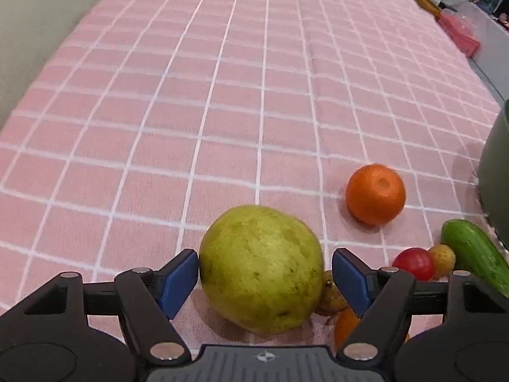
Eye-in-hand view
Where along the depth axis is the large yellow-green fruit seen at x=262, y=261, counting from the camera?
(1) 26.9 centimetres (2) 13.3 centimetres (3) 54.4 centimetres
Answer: (2)
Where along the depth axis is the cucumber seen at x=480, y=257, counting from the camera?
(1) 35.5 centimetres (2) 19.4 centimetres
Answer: (2)
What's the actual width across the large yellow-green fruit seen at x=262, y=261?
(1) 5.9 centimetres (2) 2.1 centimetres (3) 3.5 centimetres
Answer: (1)
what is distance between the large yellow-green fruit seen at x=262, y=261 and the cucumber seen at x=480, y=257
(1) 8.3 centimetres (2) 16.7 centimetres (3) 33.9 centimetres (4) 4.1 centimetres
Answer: (2)
